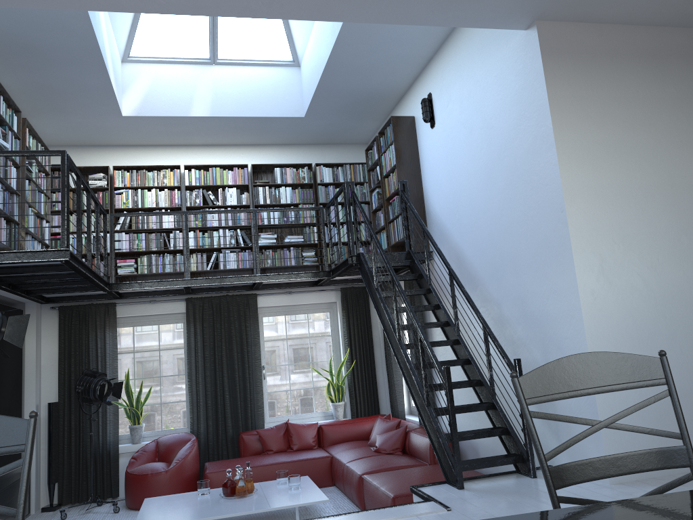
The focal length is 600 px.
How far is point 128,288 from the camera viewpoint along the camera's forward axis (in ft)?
22.9

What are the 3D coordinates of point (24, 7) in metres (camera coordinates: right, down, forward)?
(-2.03, -1.45, 3.79)

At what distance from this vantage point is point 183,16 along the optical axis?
709 centimetres

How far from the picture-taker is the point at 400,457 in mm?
6245

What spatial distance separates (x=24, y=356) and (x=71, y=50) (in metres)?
3.76

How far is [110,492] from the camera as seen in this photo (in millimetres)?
7275

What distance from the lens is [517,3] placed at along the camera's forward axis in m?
4.26

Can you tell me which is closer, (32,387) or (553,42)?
(553,42)

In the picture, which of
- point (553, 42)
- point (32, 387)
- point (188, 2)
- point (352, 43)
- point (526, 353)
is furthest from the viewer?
point (32, 387)

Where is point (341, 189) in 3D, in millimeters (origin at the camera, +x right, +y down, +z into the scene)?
(-58, -530, 6811)

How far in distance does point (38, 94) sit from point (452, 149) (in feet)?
14.7

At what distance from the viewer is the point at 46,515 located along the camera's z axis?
6.75 metres

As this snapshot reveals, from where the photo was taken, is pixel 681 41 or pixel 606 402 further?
pixel 681 41

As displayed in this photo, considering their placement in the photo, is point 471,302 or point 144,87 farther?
point 144,87

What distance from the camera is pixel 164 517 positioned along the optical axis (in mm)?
5220

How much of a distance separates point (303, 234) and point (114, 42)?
11.0ft

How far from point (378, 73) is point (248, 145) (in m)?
2.64

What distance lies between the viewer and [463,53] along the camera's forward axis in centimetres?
573

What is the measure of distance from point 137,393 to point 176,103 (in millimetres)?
3617

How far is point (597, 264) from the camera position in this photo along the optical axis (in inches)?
166

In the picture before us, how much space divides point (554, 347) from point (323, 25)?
13.3 feet

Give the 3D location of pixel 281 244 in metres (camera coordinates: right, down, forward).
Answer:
(-0.92, 0.11, 8.42)

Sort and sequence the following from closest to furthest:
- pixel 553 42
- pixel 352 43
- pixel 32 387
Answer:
1. pixel 553 42
2. pixel 352 43
3. pixel 32 387
